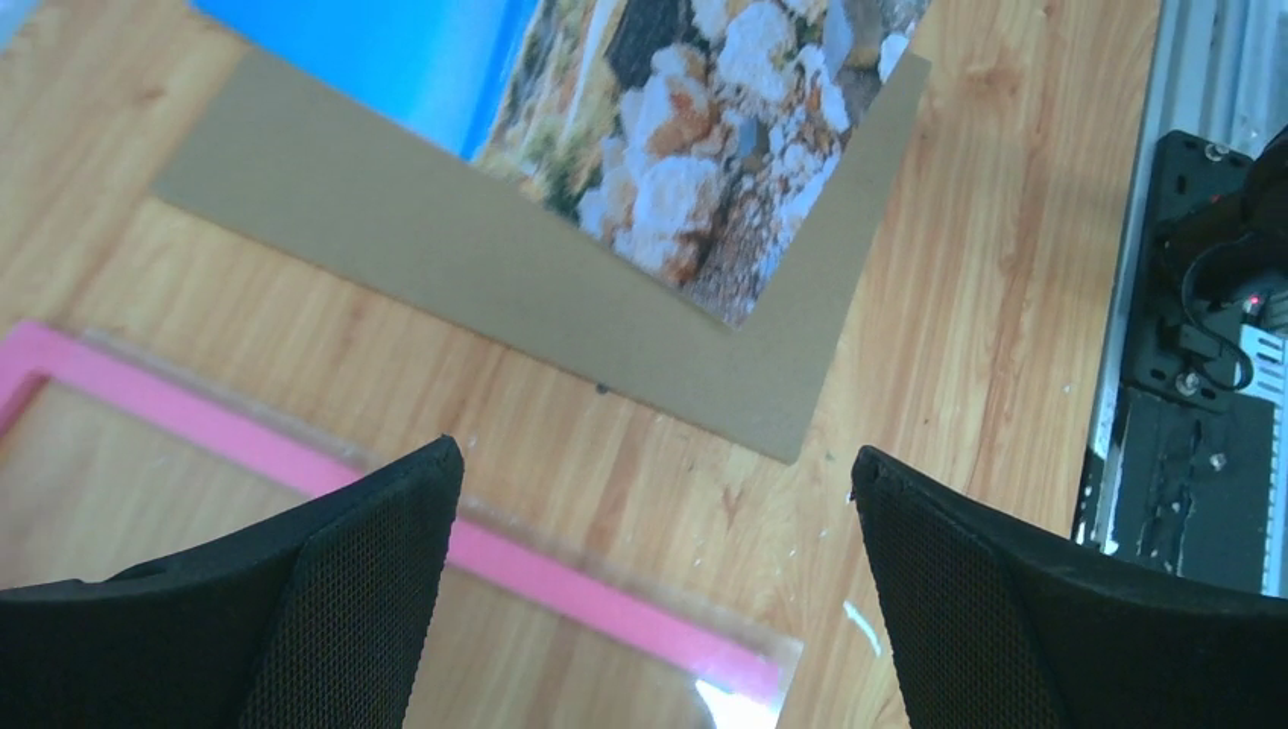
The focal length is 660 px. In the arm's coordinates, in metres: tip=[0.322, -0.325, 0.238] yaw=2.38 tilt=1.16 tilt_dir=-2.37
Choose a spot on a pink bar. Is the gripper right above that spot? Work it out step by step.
Pink bar: at (41, 356)
Where the gripper would land: (622, 517)
Error right in the picture ≈ -0.310 m
Error up in the picture ≈ 0.073 m
Picture right, in the arm's axes = (cos(yaw), sin(yaw)) = (cos(2.38), sin(2.38)) = (-0.724, 0.690)
Picture up, in the arm's axes = (-sin(yaw), cos(yaw)) = (-0.690, -0.724)
Move = error right × picture right + error up × picture up = -0.310 × (-0.724, 0.690) + 0.073 × (-0.690, -0.724) = (0.174, -0.267) m
Target = tip + move = (0.322, -0.325) + (0.174, -0.267) = (0.496, -0.592) m
Distance to move = √(0.174² + (-0.267)²) = 0.319 m
Lined up (within 0.02 m)? 0.319 ≥ 0.02, so no
